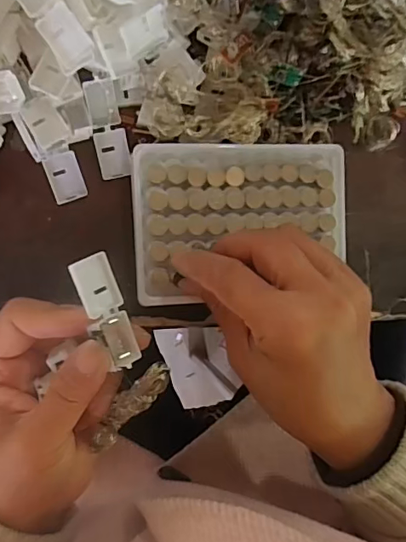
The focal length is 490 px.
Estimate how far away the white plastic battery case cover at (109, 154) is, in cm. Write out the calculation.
Edges: (108, 128), (118, 179)
Physical size ≈ 3.1 cm
Size in pixels = √((118 − 108)² + (179 − 128)²) = 52 px
Depth = focal length × physical size ÷ size in pixels = 490 × 3.1 ÷ 52 = 29.2 cm
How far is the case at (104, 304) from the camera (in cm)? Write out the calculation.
Edges: (86, 257), (126, 369)
Physical size ≈ 5.8 cm
Size in pixels = √((126 − 86)² + (369 − 257)²) = 119 px
Depth = focal length × physical size ÷ size in pixels = 490 × 5.8 ÷ 119 = 23.9 cm
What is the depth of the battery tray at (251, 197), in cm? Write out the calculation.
Edges: (133, 225), (346, 225)
Physical size ≈ 12.9 cm
Size in pixels = 346 − 133 = 213 px
Depth = focal length × physical size ÷ size in pixels = 490 × 12.9 ÷ 213 = 29.7 cm
